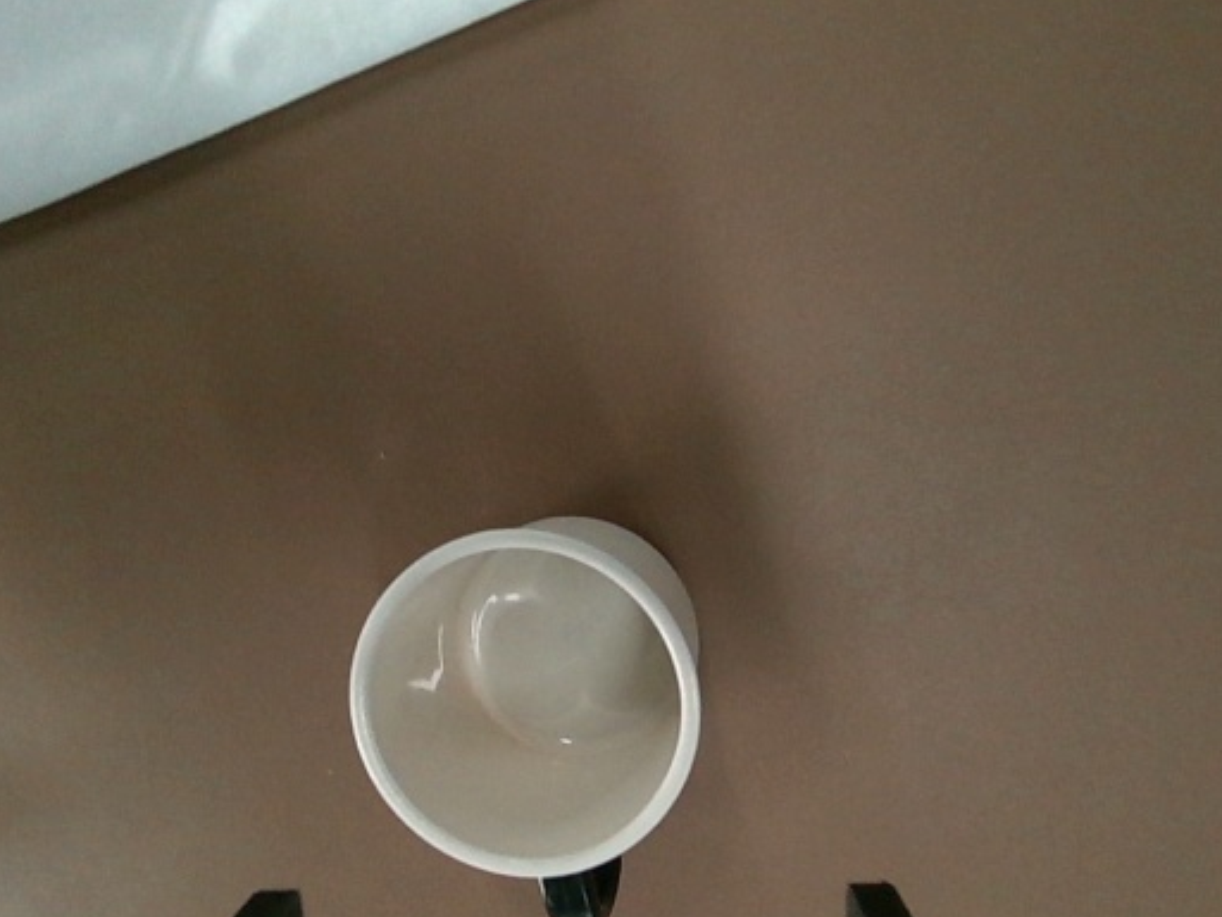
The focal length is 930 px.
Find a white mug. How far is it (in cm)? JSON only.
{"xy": [527, 730], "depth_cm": 32.8}
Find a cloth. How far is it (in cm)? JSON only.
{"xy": [113, 86], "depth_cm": 31.4}
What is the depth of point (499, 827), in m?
0.27
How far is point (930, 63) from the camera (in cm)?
29.0
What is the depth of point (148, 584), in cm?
34.1
